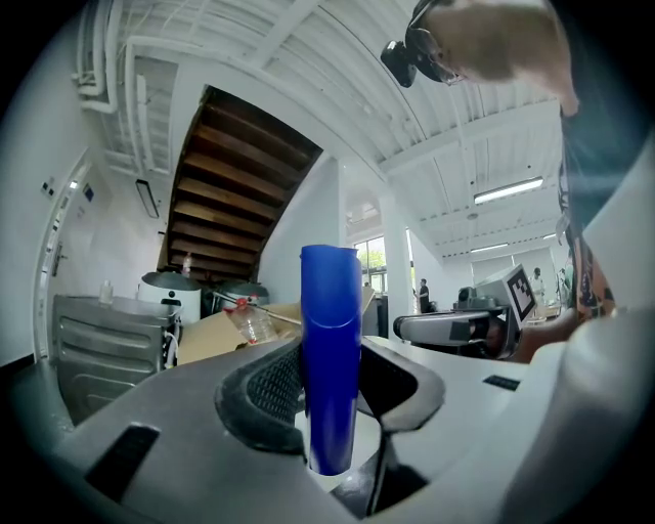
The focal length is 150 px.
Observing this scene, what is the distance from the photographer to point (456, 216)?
2.55 metres

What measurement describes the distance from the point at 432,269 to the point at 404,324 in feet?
21.06

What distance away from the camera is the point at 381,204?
192.9 cm

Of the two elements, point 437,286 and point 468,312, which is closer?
point 468,312

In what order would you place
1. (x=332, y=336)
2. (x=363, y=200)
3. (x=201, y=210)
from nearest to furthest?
(x=332, y=336)
(x=201, y=210)
(x=363, y=200)

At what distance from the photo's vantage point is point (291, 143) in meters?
1.34

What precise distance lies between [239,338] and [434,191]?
3004 mm

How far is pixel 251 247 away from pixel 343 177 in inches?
60.21

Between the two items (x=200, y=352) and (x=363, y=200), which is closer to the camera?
(x=200, y=352)

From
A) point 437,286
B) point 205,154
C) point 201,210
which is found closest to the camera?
point 205,154

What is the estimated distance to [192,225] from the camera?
153.9cm

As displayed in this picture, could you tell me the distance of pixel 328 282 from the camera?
0.220ft

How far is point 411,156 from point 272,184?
1.66 meters

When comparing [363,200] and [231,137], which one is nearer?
[231,137]

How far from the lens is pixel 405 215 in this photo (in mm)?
2391

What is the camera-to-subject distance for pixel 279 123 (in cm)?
117.8

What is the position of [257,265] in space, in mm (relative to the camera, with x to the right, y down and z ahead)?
(-1122, 85, 2320)

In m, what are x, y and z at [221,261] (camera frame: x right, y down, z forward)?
(-1.652, 0.020, 2.119)

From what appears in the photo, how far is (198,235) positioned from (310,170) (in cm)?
159.6

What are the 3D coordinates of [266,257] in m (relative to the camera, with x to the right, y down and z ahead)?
(-0.884, -0.041, 2.128)

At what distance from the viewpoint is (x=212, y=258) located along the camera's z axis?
2031 mm

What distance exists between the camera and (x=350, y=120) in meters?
1.24

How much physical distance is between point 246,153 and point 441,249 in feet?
18.28
